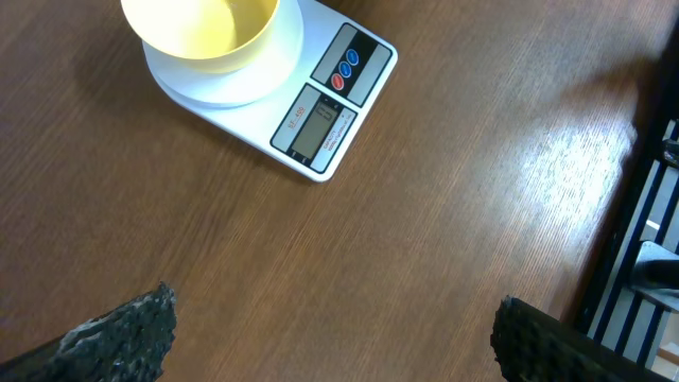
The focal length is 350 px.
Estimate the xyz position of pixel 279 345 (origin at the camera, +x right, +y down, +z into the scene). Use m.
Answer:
(-0.052, 0.132, 0.296)

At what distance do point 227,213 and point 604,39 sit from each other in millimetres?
430

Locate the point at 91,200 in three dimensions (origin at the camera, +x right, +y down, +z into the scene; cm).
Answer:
(-22.5, 0.8, 30.9)

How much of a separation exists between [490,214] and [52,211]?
401mm

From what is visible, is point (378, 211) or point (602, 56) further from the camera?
point (602, 56)

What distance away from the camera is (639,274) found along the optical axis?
300 millimetres

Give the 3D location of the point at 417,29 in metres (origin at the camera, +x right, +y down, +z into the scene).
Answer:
(0.080, -0.168, 0.356)

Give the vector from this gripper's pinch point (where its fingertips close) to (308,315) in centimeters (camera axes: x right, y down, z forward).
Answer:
(-2.7, 7.5, 20.6)

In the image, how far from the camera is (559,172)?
337 millimetres

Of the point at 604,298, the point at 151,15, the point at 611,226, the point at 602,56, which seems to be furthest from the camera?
the point at 602,56

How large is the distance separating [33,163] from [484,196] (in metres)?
0.42

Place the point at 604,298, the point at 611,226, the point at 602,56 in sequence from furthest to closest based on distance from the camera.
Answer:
the point at 602,56, the point at 611,226, the point at 604,298

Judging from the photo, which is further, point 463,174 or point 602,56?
point 602,56

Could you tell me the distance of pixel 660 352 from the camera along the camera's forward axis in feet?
0.98

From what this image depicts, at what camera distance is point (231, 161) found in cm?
32.1

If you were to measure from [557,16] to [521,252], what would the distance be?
25.8 centimetres

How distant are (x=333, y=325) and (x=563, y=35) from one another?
0.38 m

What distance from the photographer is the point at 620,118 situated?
1.150 ft

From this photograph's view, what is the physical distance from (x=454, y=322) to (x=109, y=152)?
0.35 m

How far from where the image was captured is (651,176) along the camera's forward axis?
324 millimetres

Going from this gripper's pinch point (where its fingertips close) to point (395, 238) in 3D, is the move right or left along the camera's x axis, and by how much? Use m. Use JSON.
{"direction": "right", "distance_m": 0.052}

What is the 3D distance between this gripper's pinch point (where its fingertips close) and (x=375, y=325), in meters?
0.23

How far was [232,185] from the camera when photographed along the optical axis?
0.32 metres

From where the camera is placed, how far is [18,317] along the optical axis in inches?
11.38

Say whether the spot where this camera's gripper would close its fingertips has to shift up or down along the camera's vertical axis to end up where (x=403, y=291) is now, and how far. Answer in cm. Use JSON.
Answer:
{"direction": "down", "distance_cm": 5.6}

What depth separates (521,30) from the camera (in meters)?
0.36
